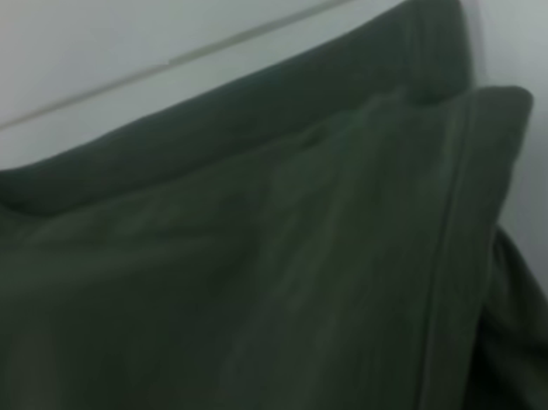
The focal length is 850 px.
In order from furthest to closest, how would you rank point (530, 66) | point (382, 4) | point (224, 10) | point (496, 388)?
point (224, 10) → point (382, 4) → point (530, 66) → point (496, 388)

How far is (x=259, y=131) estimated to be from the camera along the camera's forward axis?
295 mm

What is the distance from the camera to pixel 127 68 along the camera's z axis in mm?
356

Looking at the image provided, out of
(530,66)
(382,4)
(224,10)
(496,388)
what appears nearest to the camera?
(496,388)

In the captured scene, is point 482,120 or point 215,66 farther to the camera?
point 215,66

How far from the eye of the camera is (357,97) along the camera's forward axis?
0.28 metres

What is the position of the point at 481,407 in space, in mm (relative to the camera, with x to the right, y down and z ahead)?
(51, 50, 209)

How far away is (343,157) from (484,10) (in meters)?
0.07

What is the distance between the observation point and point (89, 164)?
336mm

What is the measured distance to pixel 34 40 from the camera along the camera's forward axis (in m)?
0.40

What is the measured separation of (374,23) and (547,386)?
133 millimetres

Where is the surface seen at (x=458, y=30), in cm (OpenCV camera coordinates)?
(5.8, -5.5, 26.8)

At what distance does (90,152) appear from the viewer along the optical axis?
1.112 ft

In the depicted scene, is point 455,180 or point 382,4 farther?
point 382,4

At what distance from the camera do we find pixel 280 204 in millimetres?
265

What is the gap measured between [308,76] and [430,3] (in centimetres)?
4.6

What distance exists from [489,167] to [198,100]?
13.5 centimetres

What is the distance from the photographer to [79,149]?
346 mm

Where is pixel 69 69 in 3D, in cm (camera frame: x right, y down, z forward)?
(-9.0, -6.0, 37.7)

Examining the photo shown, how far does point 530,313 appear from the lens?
21.0cm

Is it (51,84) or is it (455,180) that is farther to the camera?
(51,84)

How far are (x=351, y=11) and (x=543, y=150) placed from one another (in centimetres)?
9.3

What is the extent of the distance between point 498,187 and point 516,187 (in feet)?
0.10
